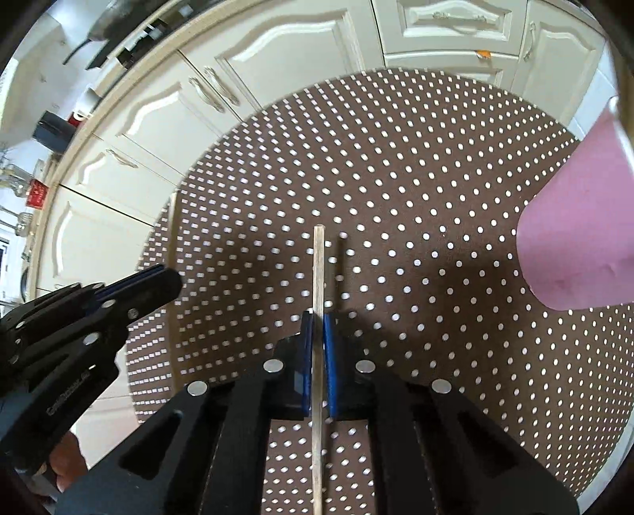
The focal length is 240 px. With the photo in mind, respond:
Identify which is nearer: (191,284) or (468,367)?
(468,367)

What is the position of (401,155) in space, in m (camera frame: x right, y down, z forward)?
(0.059, -0.071, 0.151)

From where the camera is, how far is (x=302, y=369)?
0.08 metres

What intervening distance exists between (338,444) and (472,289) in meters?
0.12

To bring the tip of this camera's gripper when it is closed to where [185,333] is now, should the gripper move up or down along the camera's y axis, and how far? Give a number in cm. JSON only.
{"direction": "down", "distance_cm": 2.5}

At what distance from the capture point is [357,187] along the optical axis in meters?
0.15

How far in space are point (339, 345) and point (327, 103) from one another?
0.19 meters

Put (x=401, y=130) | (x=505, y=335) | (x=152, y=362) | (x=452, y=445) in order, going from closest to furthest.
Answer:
1. (x=452, y=445)
2. (x=505, y=335)
3. (x=401, y=130)
4. (x=152, y=362)

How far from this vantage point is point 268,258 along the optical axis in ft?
0.53

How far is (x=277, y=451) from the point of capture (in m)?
0.13

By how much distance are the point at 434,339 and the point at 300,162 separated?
15.1cm

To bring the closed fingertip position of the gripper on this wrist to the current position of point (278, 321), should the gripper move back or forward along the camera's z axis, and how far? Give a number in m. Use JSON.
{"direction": "forward", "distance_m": 0.021}

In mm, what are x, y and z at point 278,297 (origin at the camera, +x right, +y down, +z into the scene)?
(-24, 25, 154)

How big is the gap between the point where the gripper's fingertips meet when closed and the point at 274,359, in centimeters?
5.1

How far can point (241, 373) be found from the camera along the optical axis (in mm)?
150

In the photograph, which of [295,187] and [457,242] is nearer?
[457,242]

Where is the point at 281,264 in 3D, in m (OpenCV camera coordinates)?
(-0.023, 0.004, 0.160)

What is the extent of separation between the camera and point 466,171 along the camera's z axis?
13.2cm

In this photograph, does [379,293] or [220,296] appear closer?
[379,293]

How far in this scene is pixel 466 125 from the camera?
13.8cm

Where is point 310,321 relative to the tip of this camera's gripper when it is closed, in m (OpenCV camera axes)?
(-0.004, -0.008, -0.019)

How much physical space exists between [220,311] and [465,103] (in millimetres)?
256

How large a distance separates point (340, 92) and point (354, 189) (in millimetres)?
104

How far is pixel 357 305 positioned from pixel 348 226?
0.05m

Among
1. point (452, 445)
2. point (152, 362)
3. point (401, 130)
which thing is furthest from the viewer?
point (152, 362)

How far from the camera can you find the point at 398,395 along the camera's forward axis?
0.206ft

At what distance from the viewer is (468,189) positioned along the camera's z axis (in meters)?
0.13
